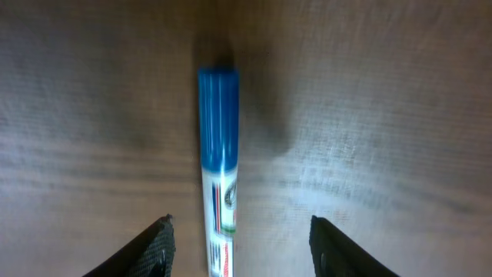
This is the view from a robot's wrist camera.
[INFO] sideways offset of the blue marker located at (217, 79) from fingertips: 0.9 centimetres left
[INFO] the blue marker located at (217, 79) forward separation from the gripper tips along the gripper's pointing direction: 1.2 centimetres
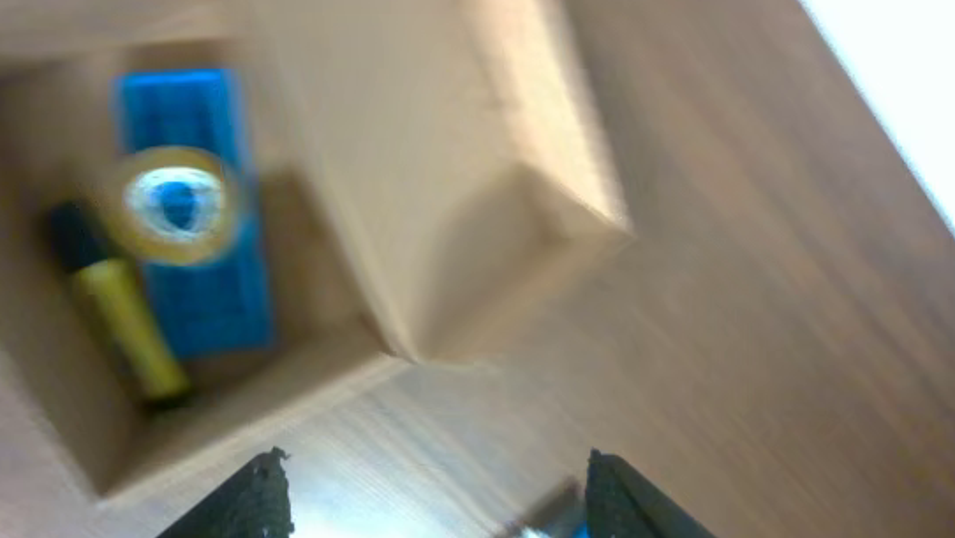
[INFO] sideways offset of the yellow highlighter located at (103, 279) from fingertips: 17.1 centimetres left
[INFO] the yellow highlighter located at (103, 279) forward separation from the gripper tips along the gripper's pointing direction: 18.5 centimetres
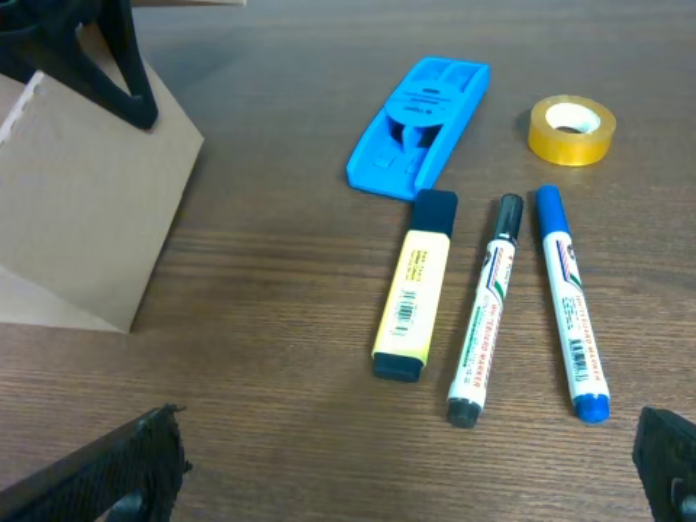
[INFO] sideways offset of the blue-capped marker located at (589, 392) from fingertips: 7.5 centimetres right
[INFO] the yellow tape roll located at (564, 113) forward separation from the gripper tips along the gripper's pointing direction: 26.7 centimetres
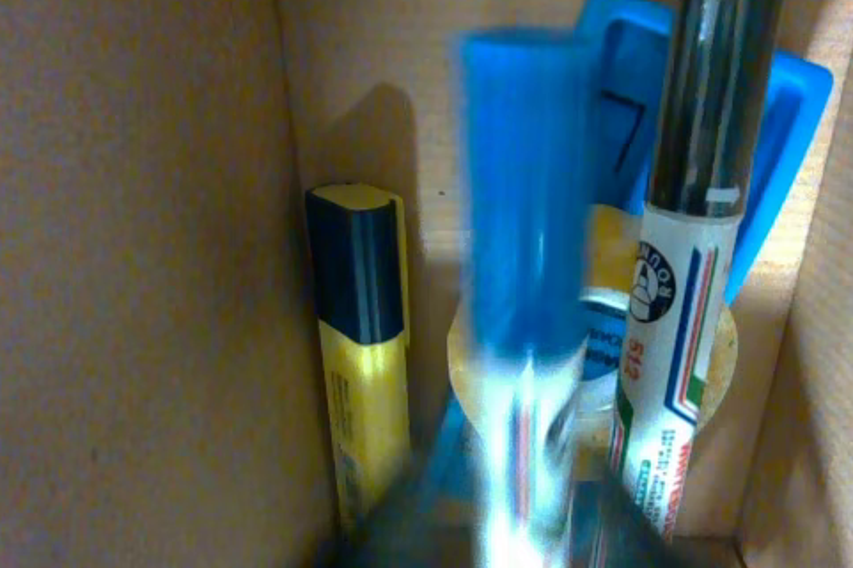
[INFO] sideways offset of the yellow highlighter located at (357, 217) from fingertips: 3.4 centimetres left
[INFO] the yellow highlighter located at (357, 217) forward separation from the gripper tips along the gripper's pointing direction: 4.9 centimetres
